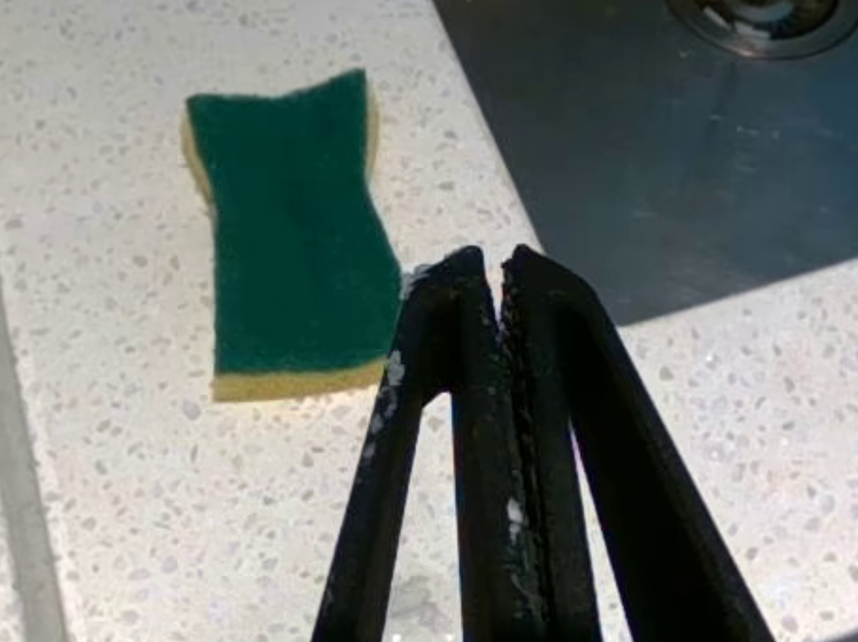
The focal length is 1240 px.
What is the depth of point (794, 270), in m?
0.62
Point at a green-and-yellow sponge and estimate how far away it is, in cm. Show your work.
Position in the image: (297, 231)
Endpoints: (215, 245), (384, 227)
Span in pixels = sqrt((384 - 215)**2 + (245 - 227)**2) = 170 px
Actual span ~ 5.0 cm
Distance = focal length * actual span / span in pixels = 1240 * 5.0 / 170 = 36.5 cm
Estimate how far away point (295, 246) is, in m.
0.36
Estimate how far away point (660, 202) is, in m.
0.64
